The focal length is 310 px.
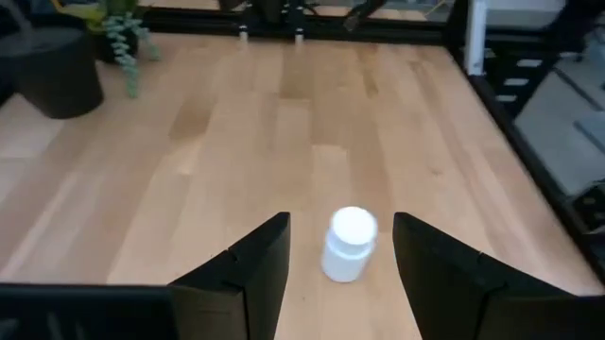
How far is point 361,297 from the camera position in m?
0.27

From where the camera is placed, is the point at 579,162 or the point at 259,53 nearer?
the point at 259,53

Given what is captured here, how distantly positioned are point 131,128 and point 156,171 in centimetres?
9.0

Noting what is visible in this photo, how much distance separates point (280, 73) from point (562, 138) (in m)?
1.94

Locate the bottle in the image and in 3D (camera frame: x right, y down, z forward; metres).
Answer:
(349, 247), at (0.034, 0.057, 0.235)

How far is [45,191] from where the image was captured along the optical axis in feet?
1.07

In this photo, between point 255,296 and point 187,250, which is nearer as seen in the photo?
point 255,296

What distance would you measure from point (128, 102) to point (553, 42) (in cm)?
79.2

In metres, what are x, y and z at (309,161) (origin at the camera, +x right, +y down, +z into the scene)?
(0.005, -0.015, 0.380)

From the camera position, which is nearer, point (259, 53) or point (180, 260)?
point (180, 260)

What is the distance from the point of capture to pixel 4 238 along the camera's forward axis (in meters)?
0.29

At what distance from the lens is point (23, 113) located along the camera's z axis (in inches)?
15.97

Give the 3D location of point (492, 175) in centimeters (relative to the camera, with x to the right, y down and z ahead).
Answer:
(23.4, 0.2, 38.1)

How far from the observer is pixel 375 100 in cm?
47.3

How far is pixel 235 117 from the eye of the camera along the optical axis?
42.6cm

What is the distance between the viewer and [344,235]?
0.768 ft

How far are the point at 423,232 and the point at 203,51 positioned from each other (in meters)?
0.55

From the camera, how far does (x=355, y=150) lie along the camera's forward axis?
1.299 ft
